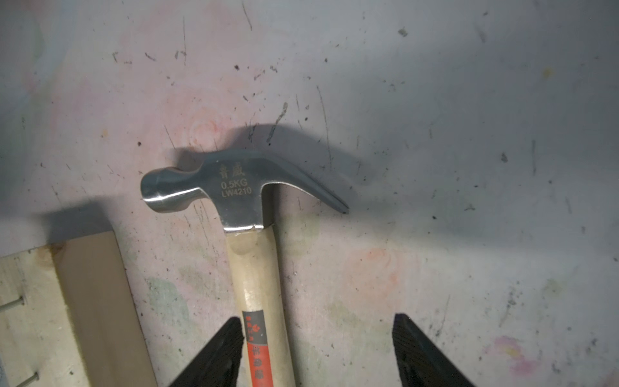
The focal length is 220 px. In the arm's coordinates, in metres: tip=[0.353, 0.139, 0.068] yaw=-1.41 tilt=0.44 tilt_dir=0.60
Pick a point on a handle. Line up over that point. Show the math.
Handle: at (252, 253)
Where the gripper would land: (330, 272)
Offset right in the picture ≈ -0.047 m
Offset up in the picture ≈ 0.016 m
Picture right, in the arm's axes = (cos(yaw), sin(yaw)) = (cos(-1.41), sin(-1.41)) = (0.160, -0.987)
Picture up, in the arm's axes = (-sin(yaw), cos(yaw)) = (0.987, 0.160)
Move = offset right * picture right + offset up * picture up = -0.047 * (0.160, -0.987) + 0.016 * (0.987, 0.160) = (0.008, 0.049) m
Goal = tip + move = (0.353, 0.139) + (0.008, 0.049) = (0.361, 0.188) m
Length of the move = sqrt(0.008^2 + 0.049^2) = 0.050 m
Already lined up (within 0.02 m)? 0.050 >= 0.02, so no
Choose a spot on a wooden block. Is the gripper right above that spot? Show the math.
Wooden block: at (72, 336)
Where the gripper would land: (330, 272)
Offset right in the picture ≈ -0.169 m
Offset up in the picture ≈ -0.038 m
Picture right, in the arm's axes = (cos(yaw), sin(yaw)) = (cos(-1.41), sin(-1.41)) = (0.160, -0.987)
Picture up, in the arm's axes = (-sin(yaw), cos(yaw)) = (0.987, 0.160)
Move = offset right * picture right + offset up * picture up = -0.169 * (0.160, -0.987) + (-0.038) * (0.987, 0.160) = (-0.065, 0.161) m
Goal = tip + move = (0.353, 0.139) + (-0.065, 0.161) = (0.288, 0.300) m
Length of the move = sqrt((-0.065)^2 + 0.161^2) = 0.174 m
Lined up (within 0.02 m)? 0.174 >= 0.02, so no
